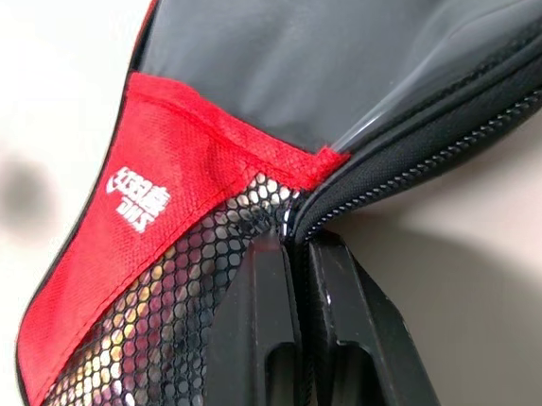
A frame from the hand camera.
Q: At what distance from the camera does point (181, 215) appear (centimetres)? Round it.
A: The z-distance from the camera to point (181, 215) is 11 centimetres.
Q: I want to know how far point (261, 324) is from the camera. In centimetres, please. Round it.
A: In camera coordinates, point (261, 324) has a depth of 6 centimetres.
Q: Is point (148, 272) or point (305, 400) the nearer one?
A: In the comparison between point (148, 272) and point (305, 400), the closer to the camera is point (305, 400).
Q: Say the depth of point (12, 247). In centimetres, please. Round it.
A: In camera coordinates, point (12, 247) has a depth of 23 centimetres.
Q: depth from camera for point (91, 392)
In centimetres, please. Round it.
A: The depth of point (91, 392) is 10 centimetres.
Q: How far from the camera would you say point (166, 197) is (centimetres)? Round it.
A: The range from the camera to point (166, 197) is 11 centimetres.
